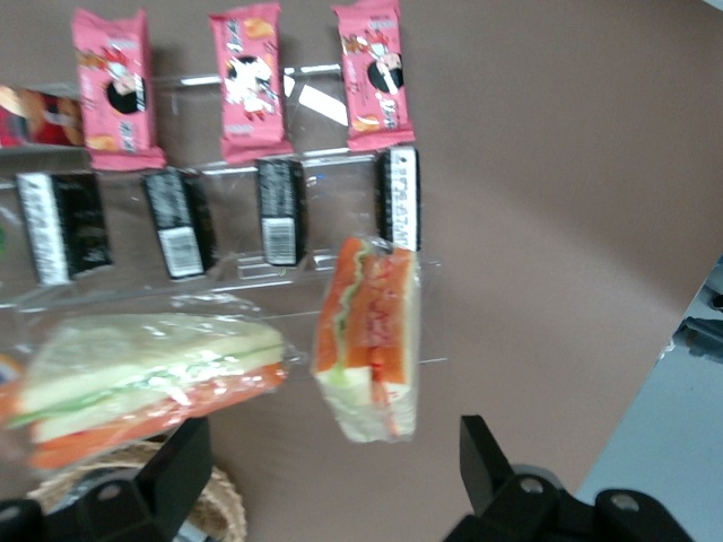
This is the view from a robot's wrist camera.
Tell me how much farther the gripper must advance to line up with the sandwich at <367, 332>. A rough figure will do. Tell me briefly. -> The gripper's remaining advance to be level with the sandwich at <367, 332> is 3 in.
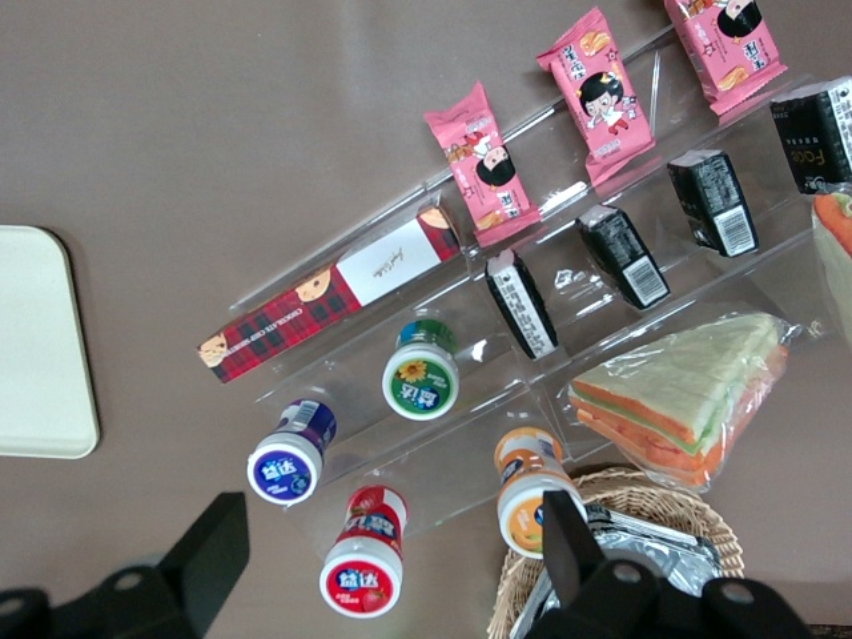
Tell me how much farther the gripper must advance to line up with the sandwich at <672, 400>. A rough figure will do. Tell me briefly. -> The gripper's remaining advance to be level with the sandwich at <672, 400> is 5 in.
